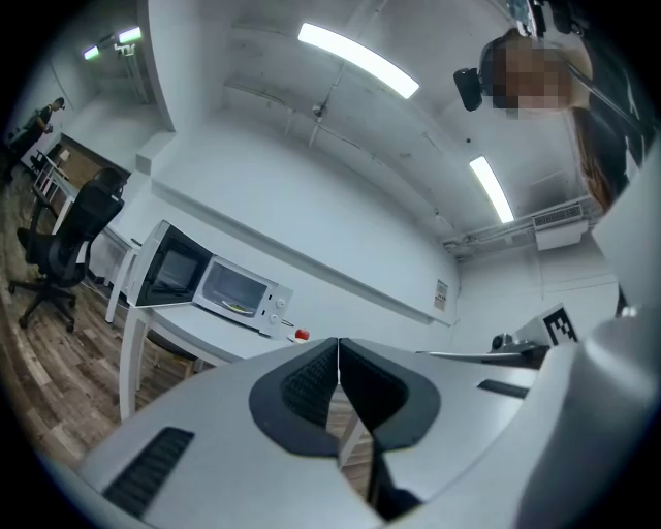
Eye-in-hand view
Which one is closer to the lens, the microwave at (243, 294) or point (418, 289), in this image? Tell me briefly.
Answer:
The microwave at (243, 294), I think.
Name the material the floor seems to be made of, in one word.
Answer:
Wood
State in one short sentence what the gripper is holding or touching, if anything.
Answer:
The gripper doesn't appear to be holding or touching anything.
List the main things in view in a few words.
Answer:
Microwave, office chair, tables, ceiling lights, two people, gripper
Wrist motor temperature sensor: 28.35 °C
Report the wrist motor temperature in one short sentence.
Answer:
The wrist motor temperature is 28.35 °C.
